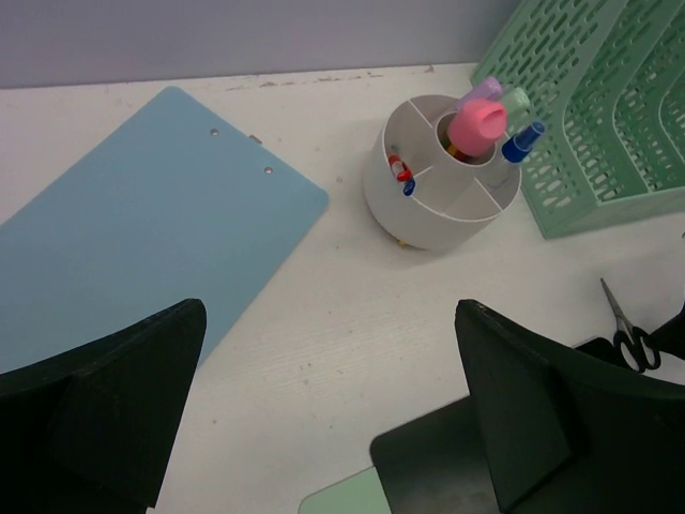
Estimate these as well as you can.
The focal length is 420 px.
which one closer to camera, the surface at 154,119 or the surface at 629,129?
the surface at 154,119
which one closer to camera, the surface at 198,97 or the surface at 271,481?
the surface at 271,481
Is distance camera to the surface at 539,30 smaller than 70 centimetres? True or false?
true
